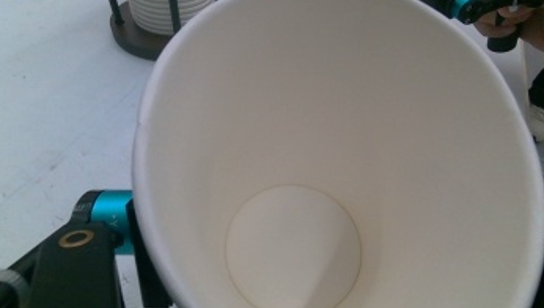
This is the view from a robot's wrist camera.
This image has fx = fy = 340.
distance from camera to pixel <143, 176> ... 6.3 cm
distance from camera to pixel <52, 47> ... 29.6 cm
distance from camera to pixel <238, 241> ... 12.9 cm
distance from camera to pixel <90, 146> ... 22.9 cm
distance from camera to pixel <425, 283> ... 8.1 cm
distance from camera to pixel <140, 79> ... 27.9 cm
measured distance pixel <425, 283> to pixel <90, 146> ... 22.0 cm
